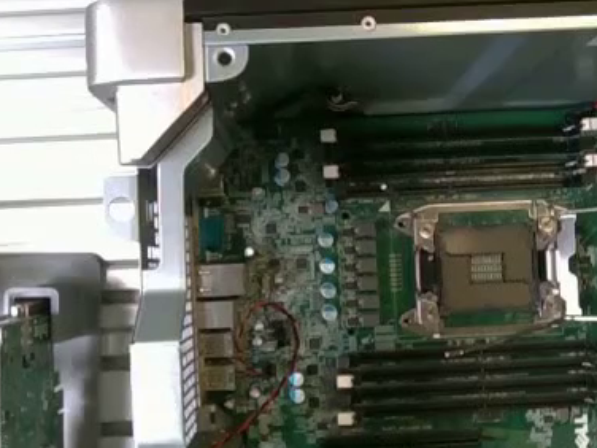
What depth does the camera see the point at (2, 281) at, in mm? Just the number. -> 374
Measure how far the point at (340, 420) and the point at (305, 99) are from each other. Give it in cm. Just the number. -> 17.3
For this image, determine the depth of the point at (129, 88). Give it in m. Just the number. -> 0.218
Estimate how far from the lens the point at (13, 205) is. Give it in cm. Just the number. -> 38.6
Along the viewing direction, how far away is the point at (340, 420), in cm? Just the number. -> 33.8
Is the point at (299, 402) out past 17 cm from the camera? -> Yes
